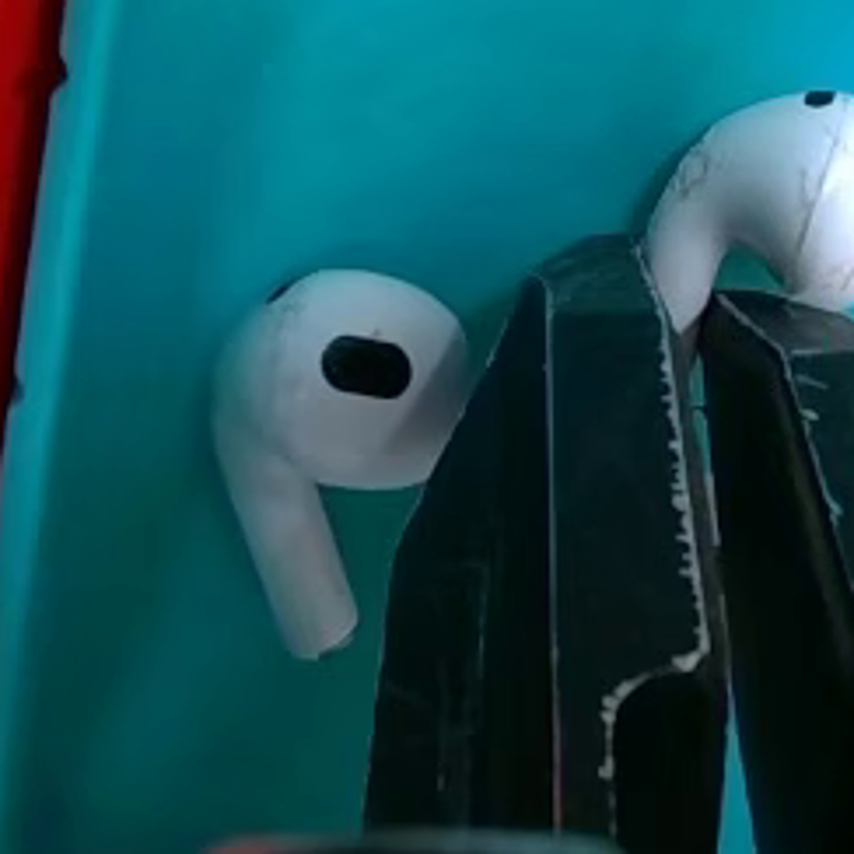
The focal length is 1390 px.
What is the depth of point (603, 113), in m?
0.100
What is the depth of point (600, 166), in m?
0.100
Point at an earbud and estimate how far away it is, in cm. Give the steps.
Pixel: (344, 372)
Endpoints: (254, 560), (392, 280)
Span in pixels = √((392 - 254)² + (560 - 280)²) = 312 px
True span ≈ 2.2 cm
Distance = focal length × true span / span in pixels = 1390 × 2.2 / 312 = 9.8 cm
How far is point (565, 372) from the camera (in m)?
0.077
